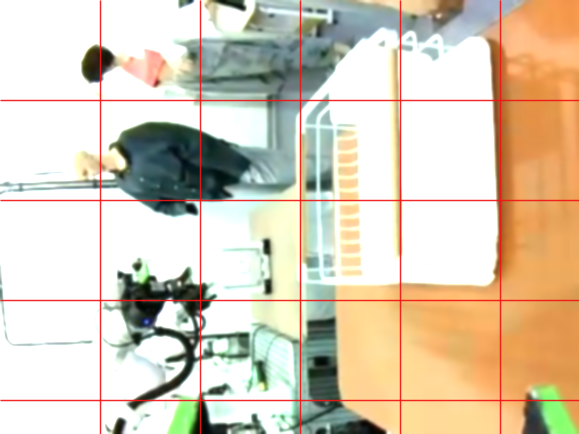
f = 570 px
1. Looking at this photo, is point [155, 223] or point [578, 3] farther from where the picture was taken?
point [155, 223]
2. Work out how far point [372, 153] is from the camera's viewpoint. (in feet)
3.3 ft
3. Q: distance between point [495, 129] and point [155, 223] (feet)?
8.6 ft
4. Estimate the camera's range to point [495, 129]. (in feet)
2.2 ft
